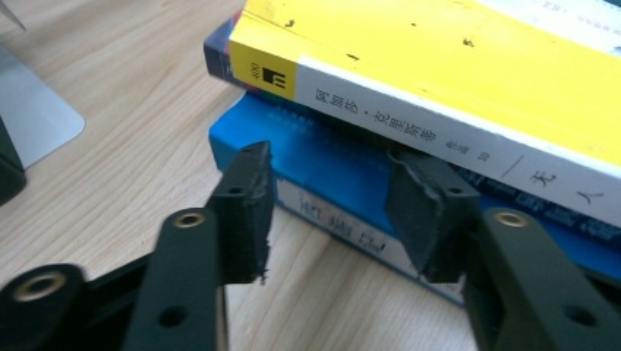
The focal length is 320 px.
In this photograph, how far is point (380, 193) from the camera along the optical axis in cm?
11.4

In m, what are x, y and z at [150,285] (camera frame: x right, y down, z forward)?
(-0.028, 0.019, 0.055)

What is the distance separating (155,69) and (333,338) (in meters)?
0.186

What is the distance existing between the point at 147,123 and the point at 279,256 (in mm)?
108

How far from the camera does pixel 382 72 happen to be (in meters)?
0.076

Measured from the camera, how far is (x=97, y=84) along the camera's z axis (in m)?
0.194

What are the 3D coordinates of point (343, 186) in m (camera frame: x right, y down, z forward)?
(0.012, 0.004, 0.116)

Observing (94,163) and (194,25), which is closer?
(94,163)

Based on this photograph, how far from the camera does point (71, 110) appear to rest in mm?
181

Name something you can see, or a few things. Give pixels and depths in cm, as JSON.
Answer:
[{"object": "yellow book", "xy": [440, 66], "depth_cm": 7.5}]

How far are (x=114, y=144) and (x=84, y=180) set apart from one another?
2.4cm

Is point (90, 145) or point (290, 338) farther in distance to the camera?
point (90, 145)

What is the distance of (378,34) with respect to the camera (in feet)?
0.267

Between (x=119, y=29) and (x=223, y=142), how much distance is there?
0.542 feet

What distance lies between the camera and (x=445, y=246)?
0.245 ft

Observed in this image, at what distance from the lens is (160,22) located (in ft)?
0.747

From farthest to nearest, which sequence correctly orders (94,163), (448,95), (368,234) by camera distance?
(94,163) > (368,234) > (448,95)

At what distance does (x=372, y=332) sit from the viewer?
4.62 inches
